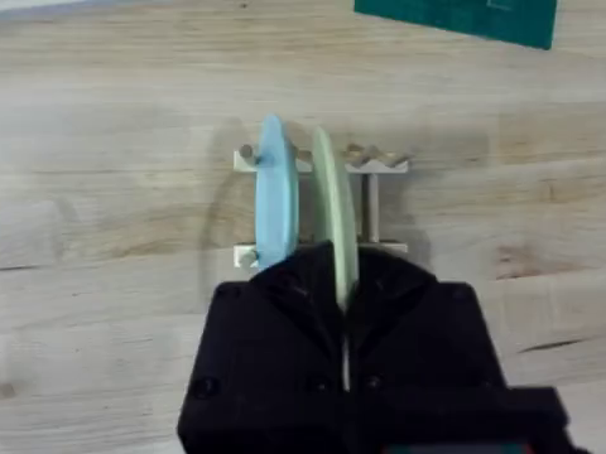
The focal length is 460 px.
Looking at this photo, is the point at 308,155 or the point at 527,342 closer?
the point at 308,155

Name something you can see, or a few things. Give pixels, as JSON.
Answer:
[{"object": "cream-yellow plate", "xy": [333, 216]}, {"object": "whitish-blue plate", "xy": [277, 189]}]

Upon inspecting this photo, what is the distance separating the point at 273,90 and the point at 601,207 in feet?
0.918

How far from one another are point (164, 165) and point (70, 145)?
66 mm

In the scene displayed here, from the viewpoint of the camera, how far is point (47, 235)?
339mm

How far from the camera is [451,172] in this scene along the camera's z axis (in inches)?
13.88

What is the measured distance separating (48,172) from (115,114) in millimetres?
61

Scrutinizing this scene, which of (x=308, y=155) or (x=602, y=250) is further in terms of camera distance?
(x=602, y=250)

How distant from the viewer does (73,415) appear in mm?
343

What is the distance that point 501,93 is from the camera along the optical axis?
13.91 inches

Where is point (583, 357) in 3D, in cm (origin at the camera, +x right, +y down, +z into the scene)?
(22.9, 10.7, 36.1)

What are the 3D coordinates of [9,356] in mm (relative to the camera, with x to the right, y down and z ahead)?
(-204, 90, 340)

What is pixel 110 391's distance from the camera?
0.344 metres

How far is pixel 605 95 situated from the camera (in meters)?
0.357

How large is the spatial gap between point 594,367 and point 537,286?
0.084 m

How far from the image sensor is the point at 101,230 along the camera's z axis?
13.43 inches

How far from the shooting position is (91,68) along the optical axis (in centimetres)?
33.8
